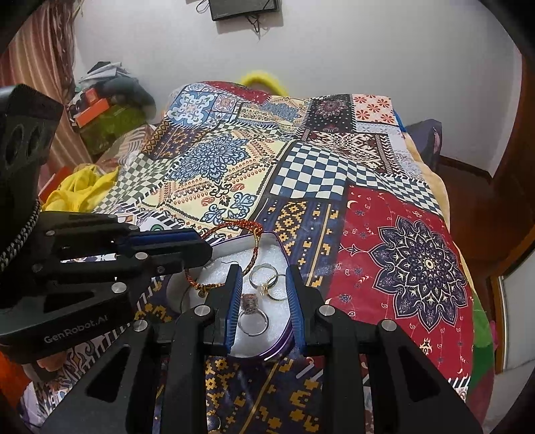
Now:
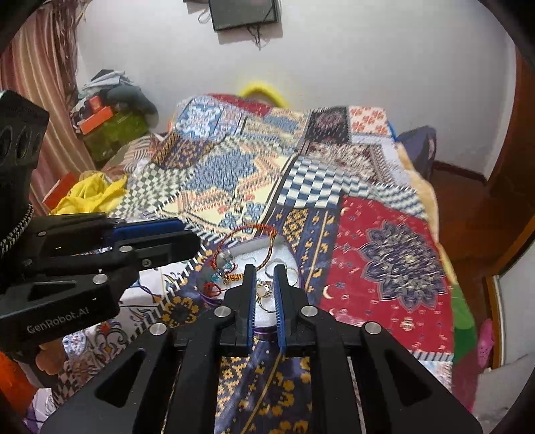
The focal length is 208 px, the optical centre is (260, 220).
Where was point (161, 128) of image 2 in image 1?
[157, 119]
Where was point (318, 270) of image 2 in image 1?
[318, 278]
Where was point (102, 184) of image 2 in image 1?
[94, 176]
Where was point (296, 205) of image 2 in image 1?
[293, 196]
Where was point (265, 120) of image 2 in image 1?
[263, 107]
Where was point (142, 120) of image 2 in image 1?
[140, 112]
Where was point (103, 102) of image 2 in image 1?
[99, 94]
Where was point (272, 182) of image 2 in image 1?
[265, 169]
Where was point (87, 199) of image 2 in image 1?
[76, 192]
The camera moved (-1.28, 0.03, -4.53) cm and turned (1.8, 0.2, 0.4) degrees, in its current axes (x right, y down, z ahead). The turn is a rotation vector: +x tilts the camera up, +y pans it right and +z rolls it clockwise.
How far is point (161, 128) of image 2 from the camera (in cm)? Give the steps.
Match in image 1: (157, 119)
Lens distortion: too large to triangulate
Depth by eye ≈ 154.7 cm
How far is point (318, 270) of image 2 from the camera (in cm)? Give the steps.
Match in image 1: (318, 278)
Lens distortion: small
Corrected for the turn = (318, 278) rotated by (-1.8, -0.2, -0.4) degrees = (318, 285)
Shift in y = 285 − 270 = 15 px
Pixels from centre = 285 − 220 = 65 px
Depth = (focal length × move down − pixels from centre × move ahead) ÷ shift = (208 × 0.03 − 65 × (-4.53)) ÷ 15 = (6.24 − (-294.45)) ÷ 15 = 300.69 ÷ 15 = 20.0 cm
